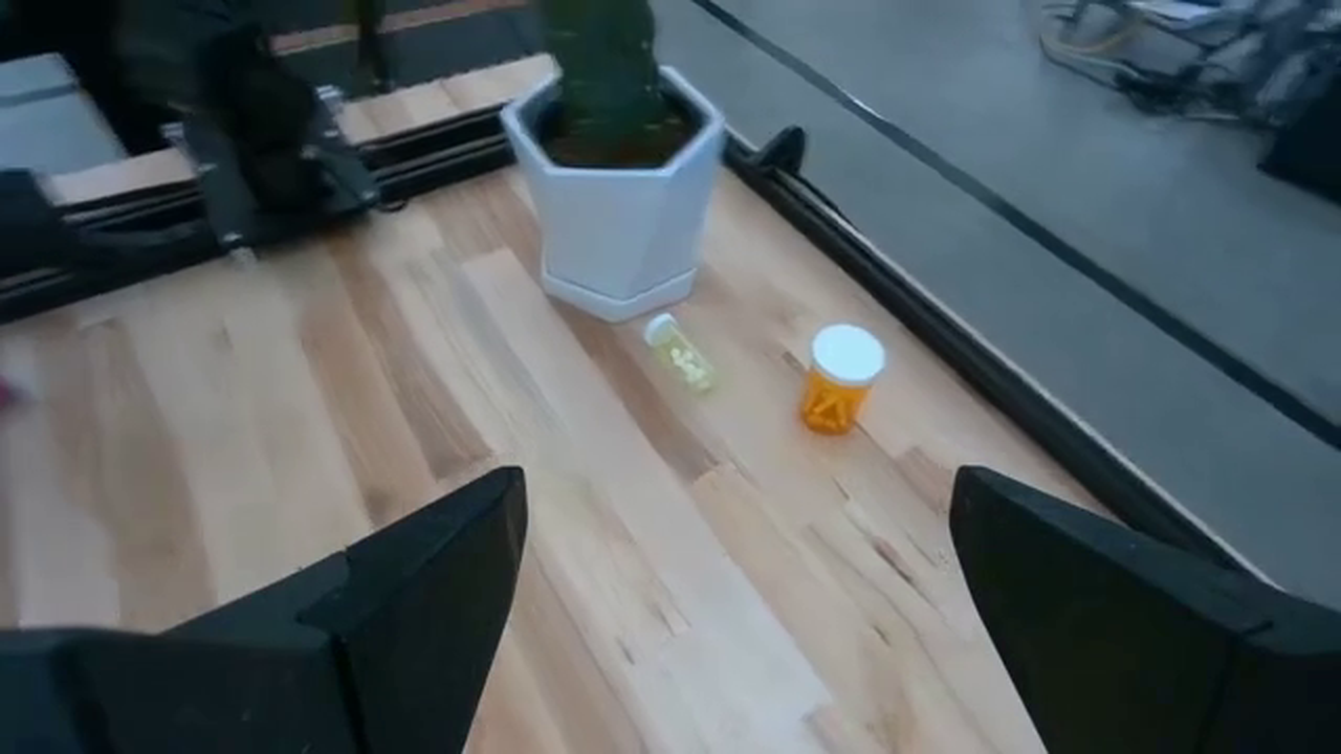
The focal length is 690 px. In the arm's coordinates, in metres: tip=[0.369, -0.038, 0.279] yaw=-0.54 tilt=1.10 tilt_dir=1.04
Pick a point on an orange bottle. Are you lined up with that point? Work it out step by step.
Orange bottle: at (843, 378)
Spot straight below the gripper: below the picture
Offset right in the picture ≈ 0.087 m
Offset up in the picture ≈ 0.221 m
Picture right, in the arm's axes = (cos(yaw), sin(yaw)) = (cos(-0.54), sin(-0.54)) = (0.858, -0.514)
Picture up, in the arm's axes = (-sin(yaw), cos(yaw)) = (0.514, 0.858)
Move = offset right × picture right + offset up × picture up = 0.087 × (0.858, -0.514) + 0.221 × (0.514, 0.858) = (0.188, 0.145) m
New position = tip + move = (0.369, -0.038) + (0.188, 0.145) = (0.557, 0.107) m
Length of the move = √(0.188² + 0.145²) = 0.237 m
Lined up (within 0.02 m)? 0.237 ≥ 0.02, so no
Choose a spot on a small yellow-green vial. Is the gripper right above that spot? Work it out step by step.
Small yellow-green vial: at (679, 350)
Spot straight below the gripper: below the picture
Offset right in the picture ≈ -0.013 m
Offset up in the picture ≈ 0.296 m
Picture right, in the arm's axes = (cos(yaw), sin(yaw)) = (cos(-0.54), sin(-0.54)) = (0.858, -0.514)
Picture up, in the arm's axes = (-sin(yaw), cos(yaw)) = (0.514, 0.858)
Move = offset right × picture right + offset up × picture up = -0.013 × (0.858, -0.514) + 0.296 × (0.514, 0.858) = (0.141, 0.261) m
New position = tip + move = (0.369, -0.038) + (0.141, 0.261) = (0.510, 0.223) m
Length of the move = √(0.141² + 0.261²) = 0.297 m
Lined up (within 0.02 m)? 0.297 ≥ 0.02, so no
